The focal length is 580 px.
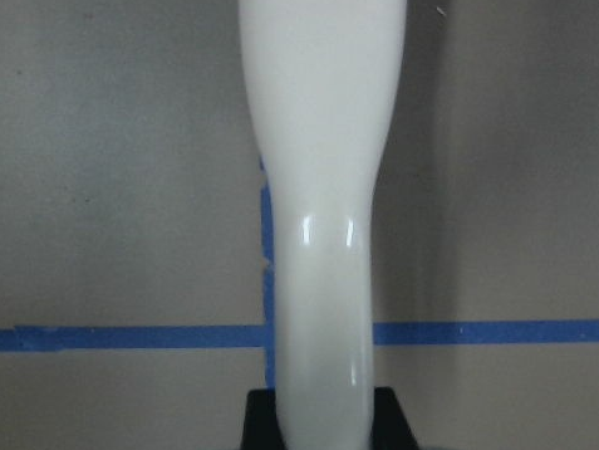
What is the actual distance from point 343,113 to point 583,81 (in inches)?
4.33

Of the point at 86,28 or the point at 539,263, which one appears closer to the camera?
the point at 86,28

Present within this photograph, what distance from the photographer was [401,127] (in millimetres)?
204

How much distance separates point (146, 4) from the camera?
0.19 meters

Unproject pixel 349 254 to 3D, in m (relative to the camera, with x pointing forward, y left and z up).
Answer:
(0.141, -0.012, -0.007)

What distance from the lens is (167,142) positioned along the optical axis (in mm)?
203

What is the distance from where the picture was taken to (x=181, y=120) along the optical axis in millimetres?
201

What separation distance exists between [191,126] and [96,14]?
48 mm

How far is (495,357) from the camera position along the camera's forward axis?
23.4cm

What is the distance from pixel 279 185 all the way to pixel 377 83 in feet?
0.11

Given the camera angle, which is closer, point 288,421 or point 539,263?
point 288,421

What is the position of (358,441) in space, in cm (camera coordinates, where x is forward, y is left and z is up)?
(14.0, -1.4, -5.2)

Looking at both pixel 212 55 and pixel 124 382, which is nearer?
pixel 212 55

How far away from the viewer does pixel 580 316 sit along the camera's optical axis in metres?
0.23

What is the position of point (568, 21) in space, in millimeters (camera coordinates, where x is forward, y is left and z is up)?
(195, -89, 67)

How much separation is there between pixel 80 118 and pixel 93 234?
4.3 centimetres

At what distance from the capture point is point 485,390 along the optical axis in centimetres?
23.9

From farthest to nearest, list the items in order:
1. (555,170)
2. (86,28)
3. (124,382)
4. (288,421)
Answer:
(124,382) → (555,170) → (86,28) → (288,421)

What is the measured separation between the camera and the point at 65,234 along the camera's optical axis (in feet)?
0.70

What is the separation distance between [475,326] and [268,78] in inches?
5.55

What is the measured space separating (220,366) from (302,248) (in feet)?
0.36

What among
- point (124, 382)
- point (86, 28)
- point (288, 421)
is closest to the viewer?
point (288, 421)

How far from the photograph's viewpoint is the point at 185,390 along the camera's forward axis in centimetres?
23.6
